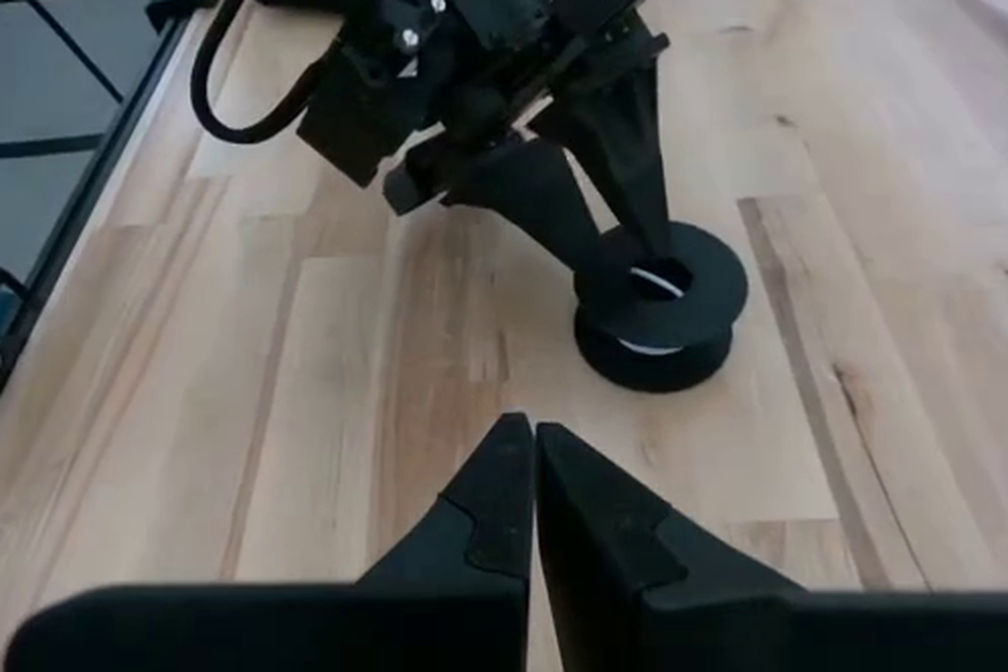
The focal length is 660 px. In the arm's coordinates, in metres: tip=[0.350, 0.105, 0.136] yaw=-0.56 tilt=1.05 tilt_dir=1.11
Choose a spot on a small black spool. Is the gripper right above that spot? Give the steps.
Small black spool: at (656, 316)
Where the gripper would land: (573, 654)
Error right in the picture ≈ 0.043 m
Error up in the picture ≈ 0.110 m
Picture right, in the arm's axes = (cos(yaw), sin(yaw)) = (cos(-0.56), sin(-0.56)) = (0.847, -0.531)
Picture up, in the arm's axes = (-sin(yaw), cos(yaw)) = (0.531, 0.847)
Move = error right × picture right + error up × picture up = 0.043 × (0.847, -0.531) + 0.110 × (0.531, 0.847) = (0.095, 0.070) m
New position = tip + move = (0.350, 0.105) + (0.095, 0.070) = (0.445, 0.175) m
Length of the move = √(0.095² + 0.070²) = 0.118 m
Lined up (within 0.02 m)? 0.118 ≥ 0.02, so no
